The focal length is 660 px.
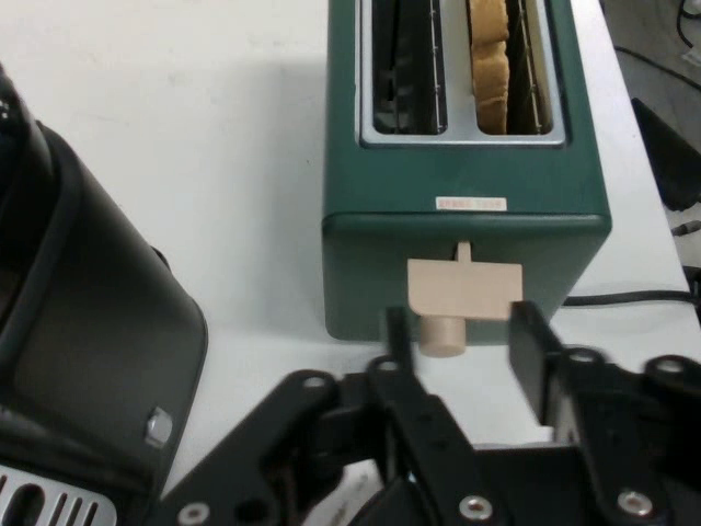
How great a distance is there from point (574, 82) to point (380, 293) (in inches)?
5.42

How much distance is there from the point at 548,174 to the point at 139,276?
0.627 ft

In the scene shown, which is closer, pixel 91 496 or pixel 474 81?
pixel 474 81

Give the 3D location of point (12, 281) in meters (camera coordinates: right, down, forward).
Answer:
(-0.112, 0.006, 0.222)

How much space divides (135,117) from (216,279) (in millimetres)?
155

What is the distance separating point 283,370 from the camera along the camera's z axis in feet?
1.36

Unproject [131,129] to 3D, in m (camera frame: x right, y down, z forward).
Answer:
(-0.164, -0.099, 0.501)

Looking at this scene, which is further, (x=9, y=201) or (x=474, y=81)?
(x=474, y=81)

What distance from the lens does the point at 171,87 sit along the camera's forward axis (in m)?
0.52

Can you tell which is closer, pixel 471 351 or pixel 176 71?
pixel 471 351

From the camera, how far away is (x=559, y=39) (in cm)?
32.5

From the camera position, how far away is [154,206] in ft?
1.54

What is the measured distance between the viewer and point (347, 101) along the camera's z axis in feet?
1.01

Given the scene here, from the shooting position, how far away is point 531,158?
0.29m

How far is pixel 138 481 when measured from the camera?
1.186ft

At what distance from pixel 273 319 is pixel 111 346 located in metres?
0.15

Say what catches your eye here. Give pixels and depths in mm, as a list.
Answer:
- beige lever (463,287): 285 mm
- green toaster (459,186): 286 mm
- round knob (443,333): 360 mm

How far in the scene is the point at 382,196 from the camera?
28.5 centimetres
